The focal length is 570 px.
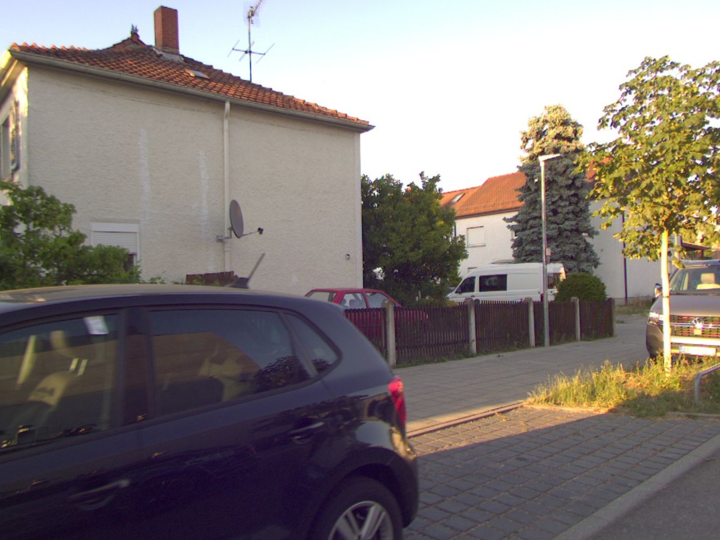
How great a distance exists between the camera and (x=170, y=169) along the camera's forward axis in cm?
1230

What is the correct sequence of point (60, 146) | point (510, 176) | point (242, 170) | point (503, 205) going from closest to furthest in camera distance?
point (60, 146) < point (242, 170) < point (503, 205) < point (510, 176)

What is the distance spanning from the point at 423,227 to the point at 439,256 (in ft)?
3.90

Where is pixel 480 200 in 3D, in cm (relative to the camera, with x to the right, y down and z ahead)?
(805, -448, 3923)

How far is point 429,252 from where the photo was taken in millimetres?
16718

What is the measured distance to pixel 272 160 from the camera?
1408cm

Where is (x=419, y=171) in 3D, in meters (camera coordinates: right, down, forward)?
(1.78, -2.87, 17.50)

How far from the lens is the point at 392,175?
1904 centimetres

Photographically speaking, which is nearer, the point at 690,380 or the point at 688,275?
the point at 690,380

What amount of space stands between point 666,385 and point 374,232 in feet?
32.7

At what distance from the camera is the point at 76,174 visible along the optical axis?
1099 cm

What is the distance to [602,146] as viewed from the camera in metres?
8.12

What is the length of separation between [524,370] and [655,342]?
2566 millimetres

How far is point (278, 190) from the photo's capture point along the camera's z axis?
14.2 m

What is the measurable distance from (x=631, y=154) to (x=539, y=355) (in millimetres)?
5228

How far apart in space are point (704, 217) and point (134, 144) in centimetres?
1032

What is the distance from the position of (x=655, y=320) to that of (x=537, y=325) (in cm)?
389

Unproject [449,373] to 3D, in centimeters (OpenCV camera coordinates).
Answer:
(145, 163, 940)

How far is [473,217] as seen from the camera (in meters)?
38.7

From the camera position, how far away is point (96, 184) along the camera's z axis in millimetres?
11241

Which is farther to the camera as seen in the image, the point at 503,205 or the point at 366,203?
the point at 503,205

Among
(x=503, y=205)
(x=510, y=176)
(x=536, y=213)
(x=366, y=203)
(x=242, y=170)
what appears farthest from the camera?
(x=510, y=176)

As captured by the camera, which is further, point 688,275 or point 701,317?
point 688,275
